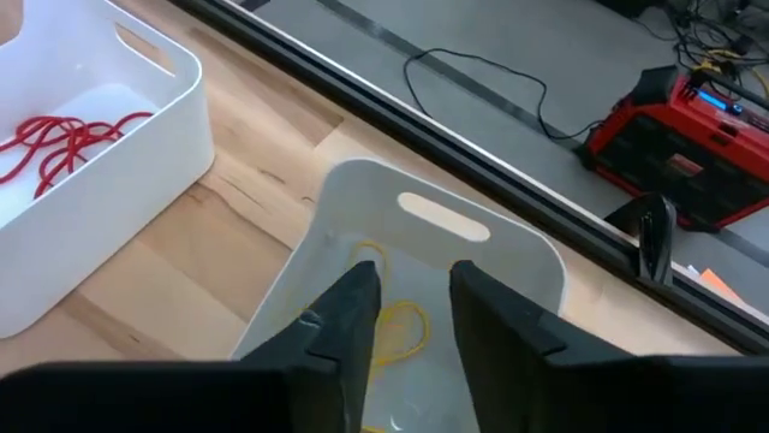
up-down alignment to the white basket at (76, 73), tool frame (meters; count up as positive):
0.05
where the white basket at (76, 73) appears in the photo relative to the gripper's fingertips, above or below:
above
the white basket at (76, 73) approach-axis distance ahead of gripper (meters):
0.21
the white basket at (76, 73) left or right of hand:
left
